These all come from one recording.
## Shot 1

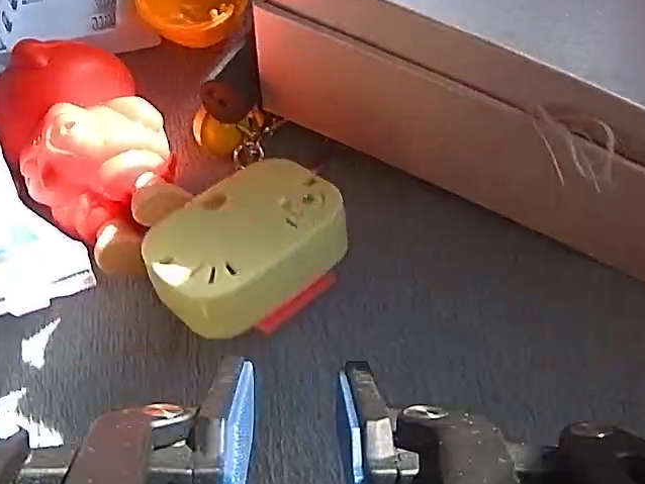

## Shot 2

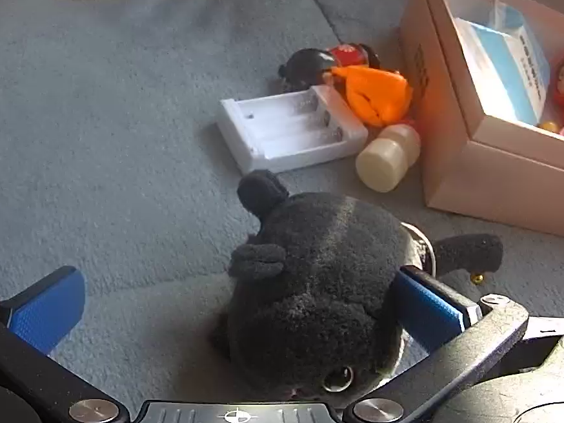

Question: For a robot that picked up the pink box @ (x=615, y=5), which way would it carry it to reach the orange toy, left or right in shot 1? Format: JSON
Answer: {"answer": "left"}

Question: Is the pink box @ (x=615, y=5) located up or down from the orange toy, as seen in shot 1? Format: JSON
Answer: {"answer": "up"}

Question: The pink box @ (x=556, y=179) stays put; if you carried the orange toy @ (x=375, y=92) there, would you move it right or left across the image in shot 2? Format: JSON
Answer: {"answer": "right"}

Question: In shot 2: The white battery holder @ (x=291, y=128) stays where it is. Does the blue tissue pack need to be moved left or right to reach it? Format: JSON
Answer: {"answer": "left"}

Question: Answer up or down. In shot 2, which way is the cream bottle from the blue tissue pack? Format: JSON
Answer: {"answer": "down"}

